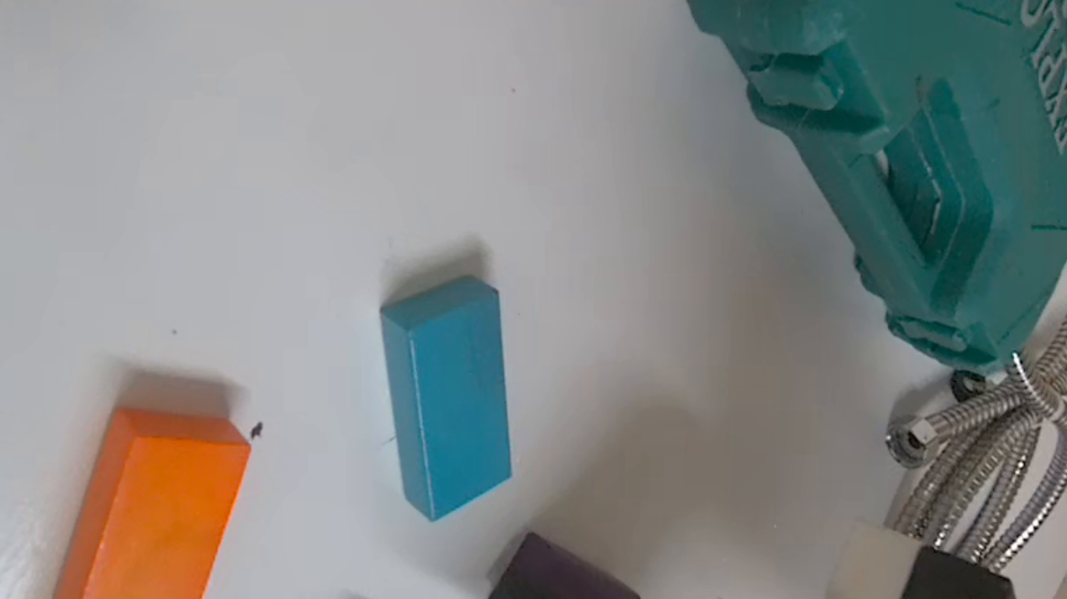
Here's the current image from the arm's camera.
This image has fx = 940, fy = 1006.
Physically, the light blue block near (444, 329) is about 62 millimeters in length.
